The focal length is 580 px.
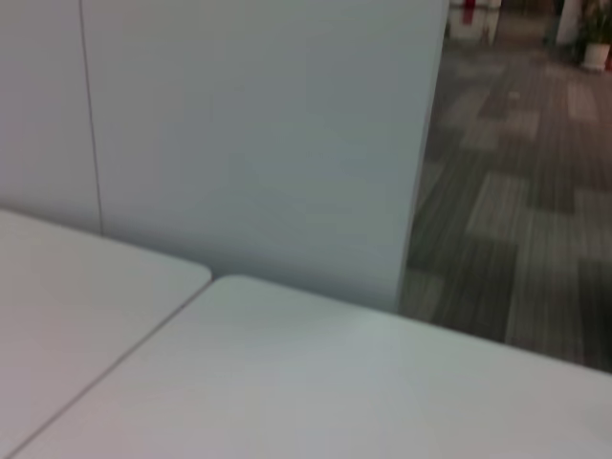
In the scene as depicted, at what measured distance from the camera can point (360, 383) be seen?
1.690ft

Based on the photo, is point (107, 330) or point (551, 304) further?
point (551, 304)

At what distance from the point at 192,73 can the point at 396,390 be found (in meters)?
0.381

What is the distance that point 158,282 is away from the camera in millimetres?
651

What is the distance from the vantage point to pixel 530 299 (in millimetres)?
2007

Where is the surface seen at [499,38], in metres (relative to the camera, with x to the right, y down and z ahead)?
(2.430, -2.351, 7.144)

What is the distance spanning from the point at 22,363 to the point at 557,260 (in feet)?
7.087

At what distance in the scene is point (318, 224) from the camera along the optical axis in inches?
25.10

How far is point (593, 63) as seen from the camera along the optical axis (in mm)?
5961

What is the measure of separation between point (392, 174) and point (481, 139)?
3.340 m

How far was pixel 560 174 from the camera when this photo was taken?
3.176 m

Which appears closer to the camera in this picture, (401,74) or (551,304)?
(401,74)

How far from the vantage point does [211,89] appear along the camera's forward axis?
2.030 ft

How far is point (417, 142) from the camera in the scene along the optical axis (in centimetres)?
56.3

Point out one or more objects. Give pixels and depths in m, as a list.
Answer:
- pale wall panel (258, 135): 0.621 m

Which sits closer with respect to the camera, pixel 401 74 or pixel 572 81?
pixel 401 74

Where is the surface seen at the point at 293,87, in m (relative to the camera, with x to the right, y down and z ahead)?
(-0.006, -0.145, 0.585)

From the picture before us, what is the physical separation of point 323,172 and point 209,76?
15.6cm
